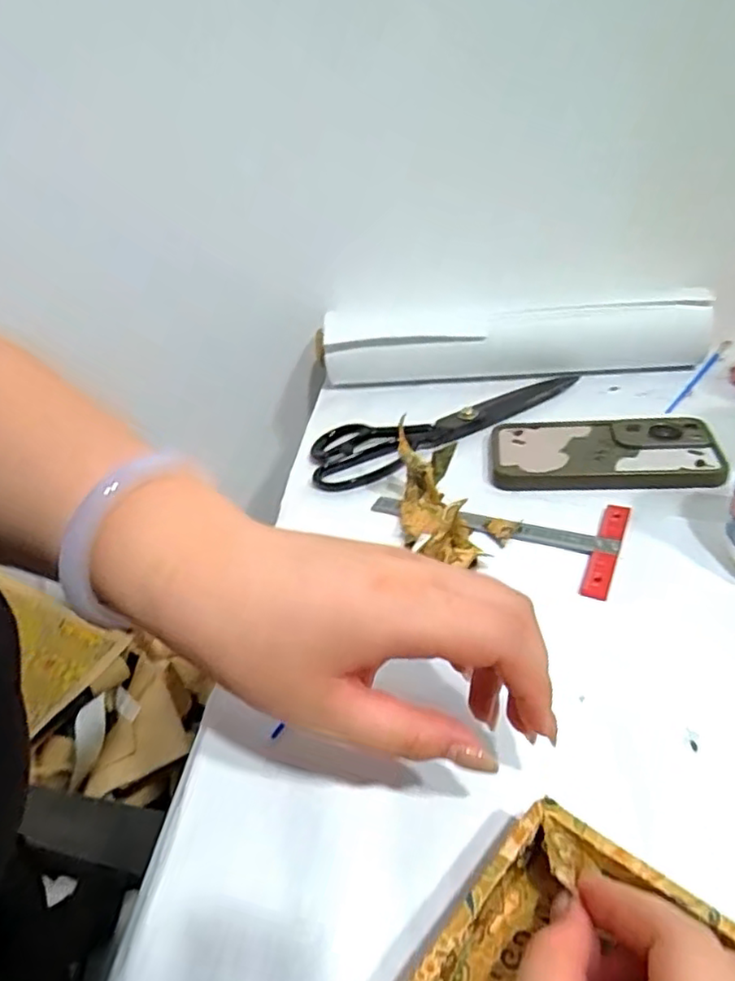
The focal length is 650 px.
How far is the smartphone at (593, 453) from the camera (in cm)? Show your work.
Edges: (487, 460), (725, 456)
Real span across the view ≈ 17.7 cm
Span in pixels = √((725 - 487)² + (460 - 456)²) = 238 px
Depth = focal length · real span / span in pixels = 650 · 17.7 / 238 = 48.3 cm
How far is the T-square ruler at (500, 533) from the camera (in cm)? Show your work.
Edges: (378, 497), (617, 560)
Real span across the view ≈ 16.5 cm
Span in pixels = √((617 - 378)² + (560 - 497)²) = 247 px
Depth = focal length · real span / span in pixels = 650 · 16.5 / 247 = 43.4 cm
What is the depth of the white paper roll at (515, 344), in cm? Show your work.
Edges: (321, 352), (712, 327)
Real span across the view ≈ 36.6 cm
Span in pixels = √((712 - 321)² + (352 - 327)²) = 392 px
Depth = focal length · real span / span in pixels = 650 · 36.6 / 392 = 60.7 cm
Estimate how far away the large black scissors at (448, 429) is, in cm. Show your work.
Edges: (314, 443), (576, 382)
Real span across the view ≈ 22.1 cm
Span in pixels = √((576 - 314)² + (443 - 382)²) = 269 px
Depth = focal length · real span / span in pixels = 650 · 22.1 / 269 = 53.4 cm
